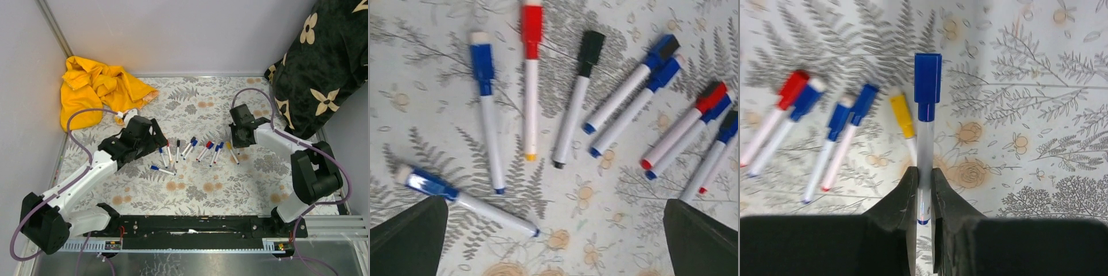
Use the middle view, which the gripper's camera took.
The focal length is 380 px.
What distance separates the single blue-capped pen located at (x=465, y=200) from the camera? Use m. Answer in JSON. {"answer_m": 0.263}
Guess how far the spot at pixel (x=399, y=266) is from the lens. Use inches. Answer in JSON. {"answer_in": 4.1}
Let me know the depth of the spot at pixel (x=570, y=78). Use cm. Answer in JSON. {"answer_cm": 29.0}
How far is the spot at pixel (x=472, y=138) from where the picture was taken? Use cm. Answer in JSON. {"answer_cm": 26.7}
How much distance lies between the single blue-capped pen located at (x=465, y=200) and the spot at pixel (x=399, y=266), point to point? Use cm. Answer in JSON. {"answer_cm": 16.0}
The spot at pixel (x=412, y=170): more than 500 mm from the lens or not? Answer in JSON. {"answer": false}
